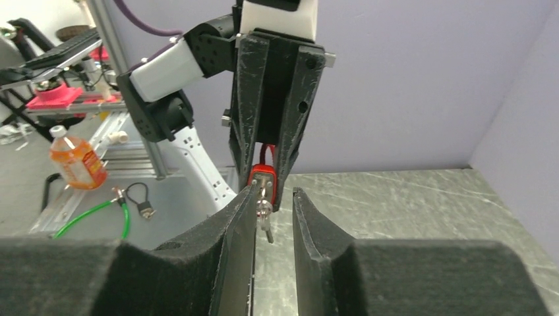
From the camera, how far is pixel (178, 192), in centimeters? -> 84.2 centimeters
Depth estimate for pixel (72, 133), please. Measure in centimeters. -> 157.2 centimeters
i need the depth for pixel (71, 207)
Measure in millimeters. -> 803 millimeters
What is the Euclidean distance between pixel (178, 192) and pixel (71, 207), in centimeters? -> 29.6 centimeters
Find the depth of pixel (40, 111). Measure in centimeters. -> 118.0 centimeters
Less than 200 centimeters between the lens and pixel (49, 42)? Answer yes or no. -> yes
